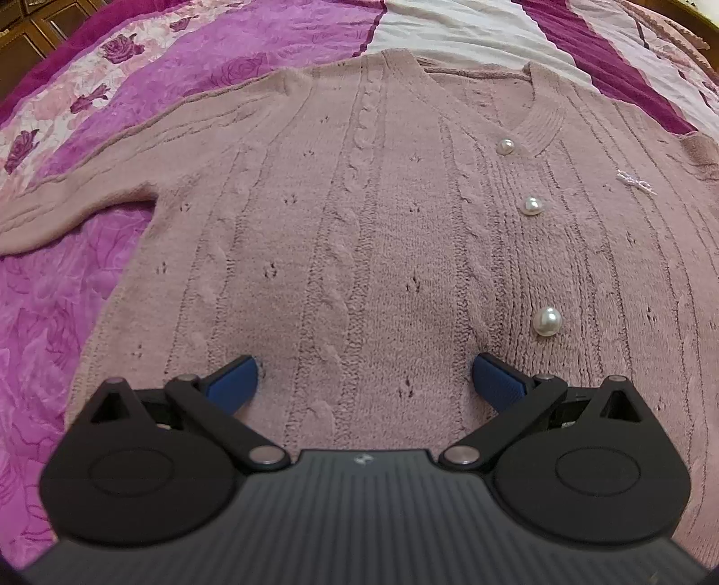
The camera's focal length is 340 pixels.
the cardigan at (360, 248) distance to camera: 16.6 centimeters.
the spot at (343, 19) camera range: 43.4 centimeters.
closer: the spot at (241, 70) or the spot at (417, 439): The spot at (417, 439).
